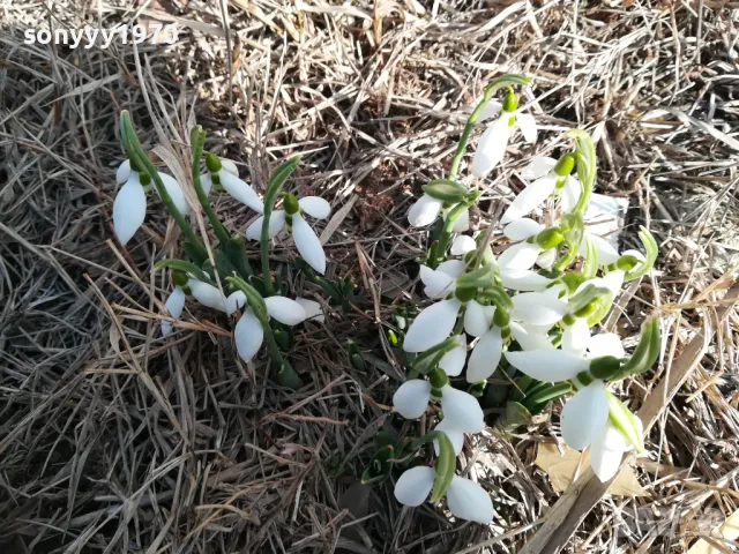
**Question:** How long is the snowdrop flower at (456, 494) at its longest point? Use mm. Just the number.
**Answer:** 33

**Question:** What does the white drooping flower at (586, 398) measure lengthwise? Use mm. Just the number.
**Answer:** 38

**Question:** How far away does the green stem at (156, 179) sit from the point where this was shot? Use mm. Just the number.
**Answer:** 309

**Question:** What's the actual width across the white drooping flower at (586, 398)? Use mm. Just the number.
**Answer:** 24

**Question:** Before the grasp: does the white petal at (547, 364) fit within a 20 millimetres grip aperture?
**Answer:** Yes.

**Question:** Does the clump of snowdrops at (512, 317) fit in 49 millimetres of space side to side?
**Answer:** No.

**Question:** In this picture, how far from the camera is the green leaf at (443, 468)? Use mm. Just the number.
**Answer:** 286

